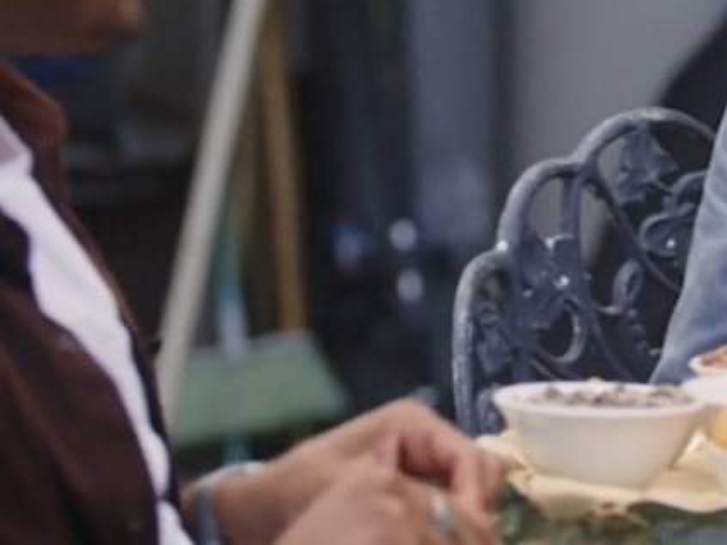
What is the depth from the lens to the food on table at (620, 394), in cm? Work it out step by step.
Opposite edges: (530, 396), (691, 396)
True size parallel to the image plane ≈ 12.5 cm
Size in pixels = 691 - 530 = 161 px
Focal length ≈ 4500 px
Distance = focal length × true size / size in pixels = 4500 × 12.5 / 161 = 349.4 cm
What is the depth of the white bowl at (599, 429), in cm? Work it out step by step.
Opposite edges: (492, 397), (703, 410)
True size parallel to the image plane ≈ 15.9 cm
Size in pixels = √((703 - 492)² + (410 - 397)²) = 211 px
Distance = focal length × true size / size in pixels = 4500 × 15.9 / 211 = 339.1 cm
